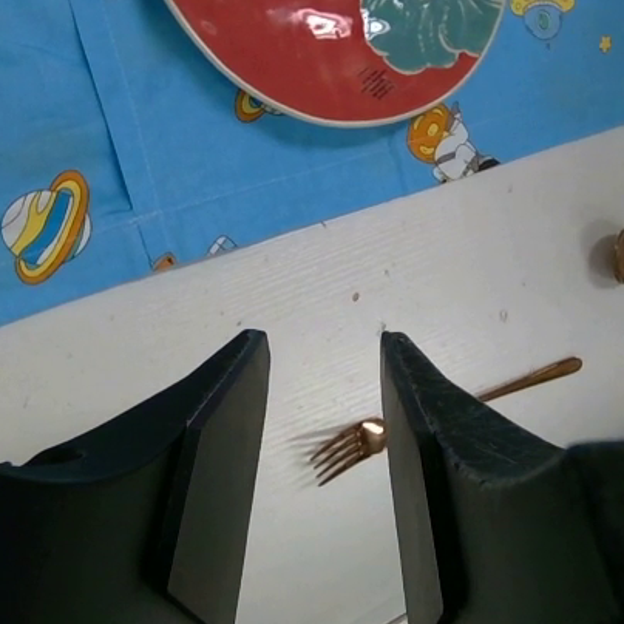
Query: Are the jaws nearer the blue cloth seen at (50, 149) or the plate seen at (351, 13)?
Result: the blue cloth
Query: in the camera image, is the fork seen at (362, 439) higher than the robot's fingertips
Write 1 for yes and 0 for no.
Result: 0
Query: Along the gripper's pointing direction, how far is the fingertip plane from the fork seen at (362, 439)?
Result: 7.3 cm
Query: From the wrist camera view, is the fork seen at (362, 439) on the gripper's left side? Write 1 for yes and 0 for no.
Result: 0
